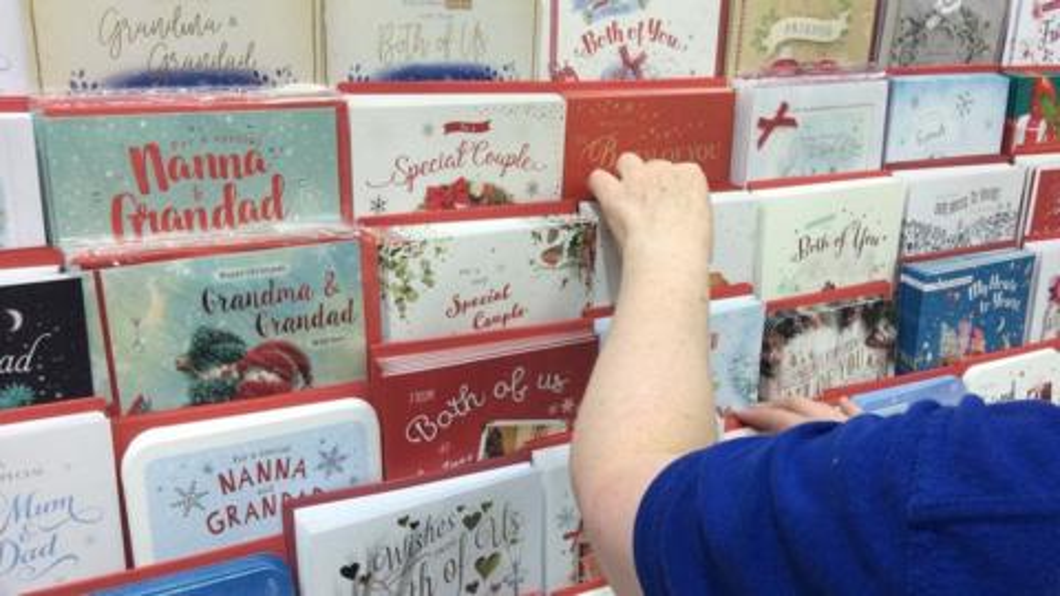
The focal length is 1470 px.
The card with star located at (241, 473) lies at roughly 30.4 inches from the camera.
